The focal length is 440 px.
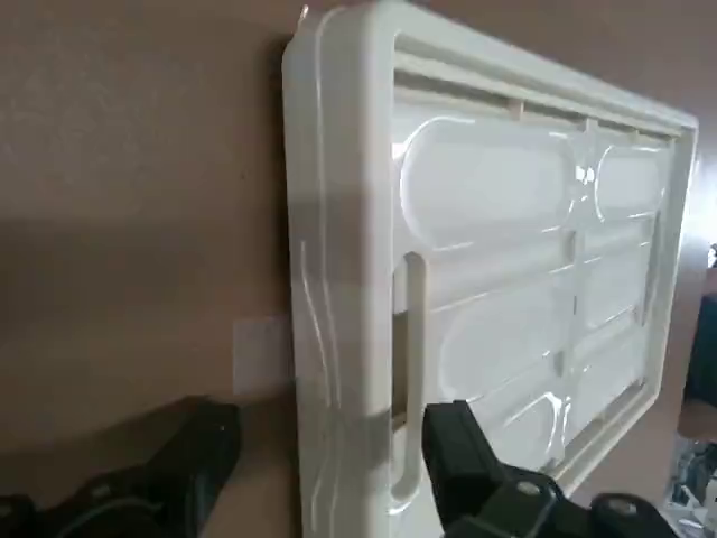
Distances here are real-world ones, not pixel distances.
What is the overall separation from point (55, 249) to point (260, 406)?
0.10m

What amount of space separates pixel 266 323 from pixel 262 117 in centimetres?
8.0

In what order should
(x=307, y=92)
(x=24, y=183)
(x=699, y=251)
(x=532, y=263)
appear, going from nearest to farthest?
(x=24, y=183) → (x=307, y=92) → (x=532, y=263) → (x=699, y=251)

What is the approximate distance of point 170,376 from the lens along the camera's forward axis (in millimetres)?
153

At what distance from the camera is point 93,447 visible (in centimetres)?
13.9

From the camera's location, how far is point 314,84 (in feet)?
0.48

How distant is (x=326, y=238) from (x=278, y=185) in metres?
0.04

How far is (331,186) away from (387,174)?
0.066ft

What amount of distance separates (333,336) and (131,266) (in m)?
0.07

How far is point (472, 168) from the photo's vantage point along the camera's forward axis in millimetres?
198

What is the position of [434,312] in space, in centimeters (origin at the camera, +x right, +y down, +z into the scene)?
(3.2, 1.7, 19.5)

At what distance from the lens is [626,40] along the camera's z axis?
378 millimetres

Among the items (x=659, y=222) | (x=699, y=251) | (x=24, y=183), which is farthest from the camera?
(x=699, y=251)

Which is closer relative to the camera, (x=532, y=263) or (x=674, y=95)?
(x=532, y=263)

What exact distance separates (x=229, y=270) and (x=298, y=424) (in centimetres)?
7.4

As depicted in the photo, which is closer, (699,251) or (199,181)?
(199,181)

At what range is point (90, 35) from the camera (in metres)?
0.12

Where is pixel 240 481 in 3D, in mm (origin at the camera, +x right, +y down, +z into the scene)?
(-51, 86, 179)

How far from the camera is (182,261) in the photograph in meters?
0.15

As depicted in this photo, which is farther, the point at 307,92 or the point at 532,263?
the point at 532,263

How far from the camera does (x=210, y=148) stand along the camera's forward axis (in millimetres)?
151

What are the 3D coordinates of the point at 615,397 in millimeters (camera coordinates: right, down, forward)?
(234, 114, 397)

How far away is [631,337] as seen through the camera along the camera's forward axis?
405 millimetres
